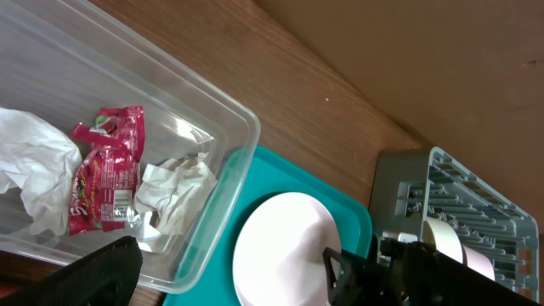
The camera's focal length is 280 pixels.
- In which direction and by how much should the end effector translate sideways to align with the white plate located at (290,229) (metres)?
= 0.026 to the right
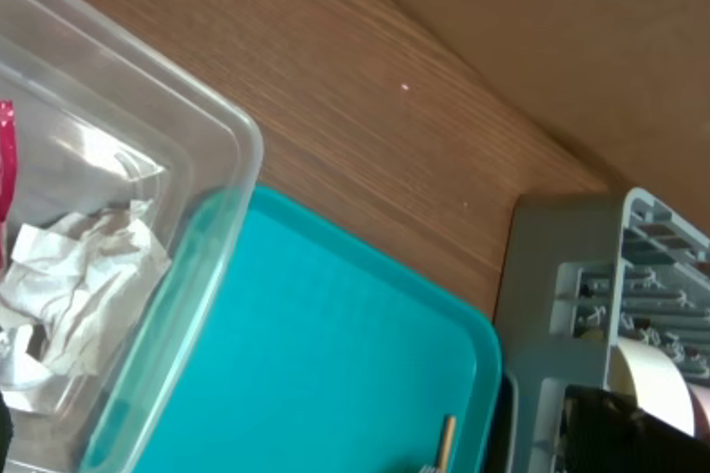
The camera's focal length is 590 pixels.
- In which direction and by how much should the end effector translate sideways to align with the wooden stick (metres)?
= 0.130 to the right
